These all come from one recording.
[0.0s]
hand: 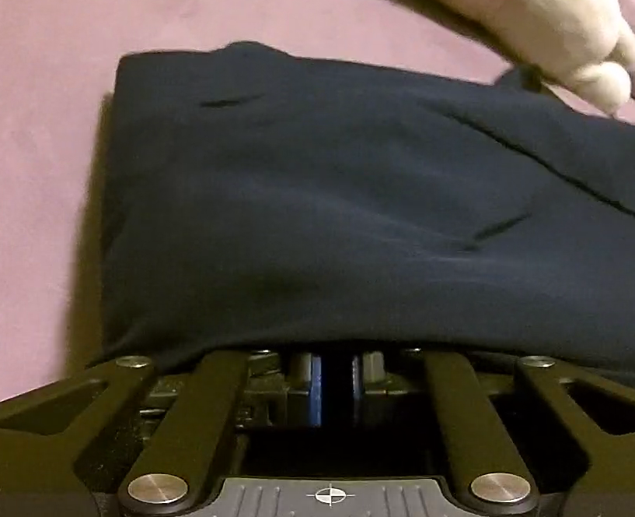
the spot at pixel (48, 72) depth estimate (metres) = 0.266
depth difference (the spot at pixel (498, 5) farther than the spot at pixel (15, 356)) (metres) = 0.310
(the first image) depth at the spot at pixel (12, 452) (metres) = 0.067
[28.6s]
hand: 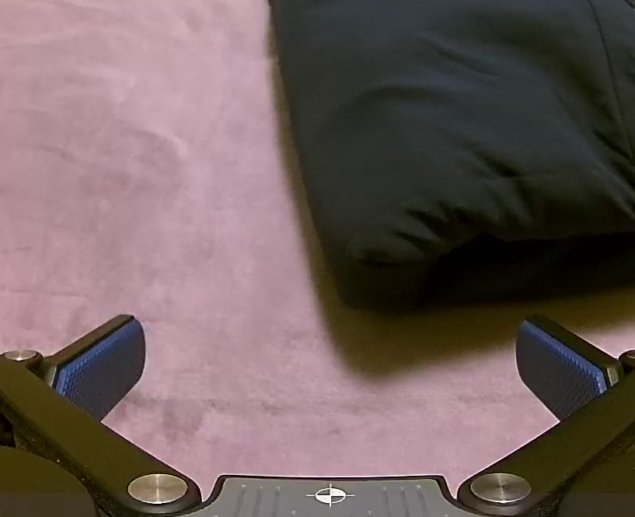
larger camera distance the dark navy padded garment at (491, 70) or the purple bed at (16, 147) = purple bed
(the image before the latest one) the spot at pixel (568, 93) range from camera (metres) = 0.518
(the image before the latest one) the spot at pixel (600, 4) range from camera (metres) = 0.480
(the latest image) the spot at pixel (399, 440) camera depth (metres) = 0.263
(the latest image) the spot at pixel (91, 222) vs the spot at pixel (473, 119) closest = spot at pixel (473, 119)
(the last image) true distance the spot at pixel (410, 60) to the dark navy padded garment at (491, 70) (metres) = 0.037
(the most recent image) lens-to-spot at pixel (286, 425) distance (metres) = 0.271
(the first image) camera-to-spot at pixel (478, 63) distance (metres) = 0.482
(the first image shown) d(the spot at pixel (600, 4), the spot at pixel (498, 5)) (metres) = 0.108
